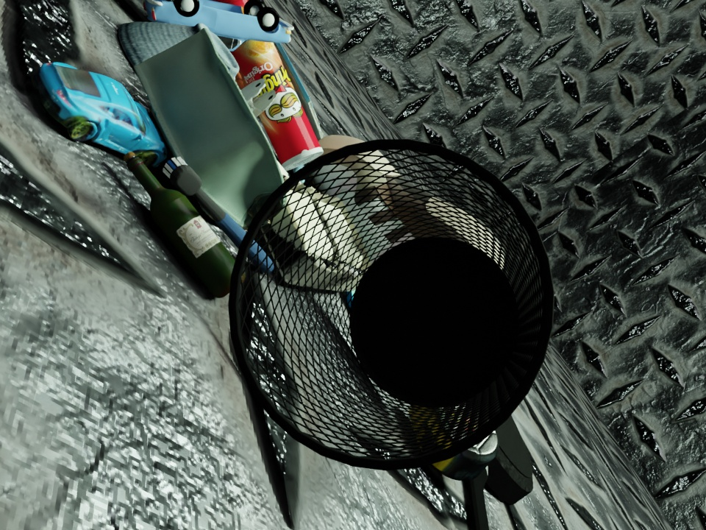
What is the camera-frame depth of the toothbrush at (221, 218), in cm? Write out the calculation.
Opposite edges: (166, 161), (274, 269)
Real size across the line of sight ≈ 10.1 cm
Apparent size = sqrt((274 - 166)^2 + (269 - 161)^2) = 153 px
Focal length ≈ 670 px
Depth = focal length * real size / apparent size = 670 * 10.1 / 153 = 44.2 cm
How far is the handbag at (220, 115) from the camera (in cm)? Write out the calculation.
Opposite edges: (167, 48), (249, 224)
Real size across the line of sight ≈ 14.5 cm
Apparent size = sqrt((249 - 167)^2 + (224 - 48)^2) = 194 px
Depth = focal length * real size / apparent size = 670 * 14.5 / 194 = 50.1 cm
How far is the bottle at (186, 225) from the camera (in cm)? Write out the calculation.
Opposite edges: (123, 156), (230, 286)
Real size across the line of sight ≈ 10.5 cm
Apparent size = sqrt((230 - 123)^2 + (286 - 156)^2) = 168 px
Depth = focal length * real size / apparent size = 670 * 10.5 / 168 = 41.9 cm
